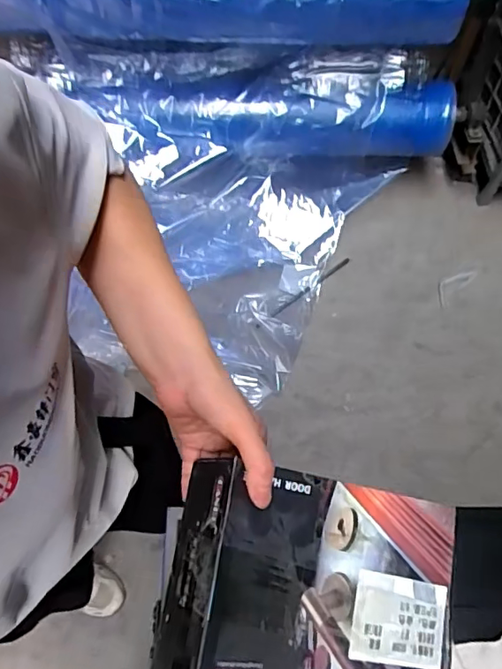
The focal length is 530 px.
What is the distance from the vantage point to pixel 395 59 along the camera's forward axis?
61.82 inches

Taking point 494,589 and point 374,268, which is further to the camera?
point 374,268

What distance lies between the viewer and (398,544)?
1.365 ft

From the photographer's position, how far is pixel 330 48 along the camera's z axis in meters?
1.469

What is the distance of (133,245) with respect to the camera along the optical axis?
1.257 feet

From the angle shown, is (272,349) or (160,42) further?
(272,349)

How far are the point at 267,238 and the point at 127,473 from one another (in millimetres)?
1256

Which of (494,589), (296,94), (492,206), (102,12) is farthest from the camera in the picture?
(492,206)

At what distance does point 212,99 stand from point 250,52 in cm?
21.5

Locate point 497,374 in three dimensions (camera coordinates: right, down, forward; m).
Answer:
(0.753, 0.124, 1.612)

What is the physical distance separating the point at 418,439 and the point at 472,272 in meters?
0.599

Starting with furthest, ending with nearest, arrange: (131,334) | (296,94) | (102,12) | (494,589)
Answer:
(296,94) > (102,12) > (494,589) > (131,334)

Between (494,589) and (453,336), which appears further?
(453,336)

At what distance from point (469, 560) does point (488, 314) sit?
128.6 centimetres

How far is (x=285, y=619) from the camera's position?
14.08 inches

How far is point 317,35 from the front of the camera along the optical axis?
138.9 cm

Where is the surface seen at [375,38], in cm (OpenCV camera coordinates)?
(33.7, -80.5, 143.2)

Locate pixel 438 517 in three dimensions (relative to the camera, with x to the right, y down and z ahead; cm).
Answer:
(15.6, 15.2, 43.7)

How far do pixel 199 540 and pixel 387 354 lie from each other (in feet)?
4.379

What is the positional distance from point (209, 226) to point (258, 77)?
1.535 ft

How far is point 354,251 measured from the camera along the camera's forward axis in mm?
1784

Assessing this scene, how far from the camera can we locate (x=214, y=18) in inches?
51.96

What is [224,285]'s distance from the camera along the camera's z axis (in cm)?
166.6
